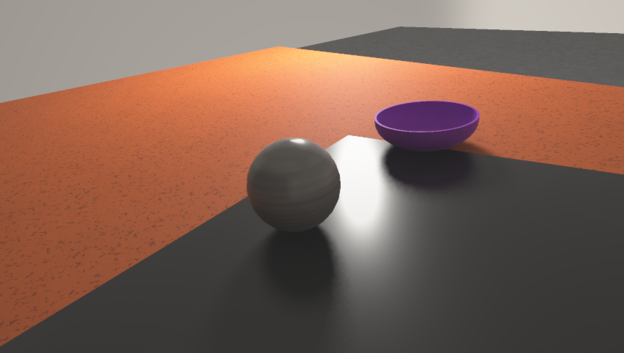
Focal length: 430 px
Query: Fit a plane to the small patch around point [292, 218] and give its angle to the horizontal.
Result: 76 degrees
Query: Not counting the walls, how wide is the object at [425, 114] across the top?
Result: 96 millimeters
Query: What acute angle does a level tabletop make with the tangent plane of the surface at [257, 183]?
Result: 64 degrees
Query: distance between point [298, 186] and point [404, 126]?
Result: 229 millimeters
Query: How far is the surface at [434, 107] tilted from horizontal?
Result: 81 degrees
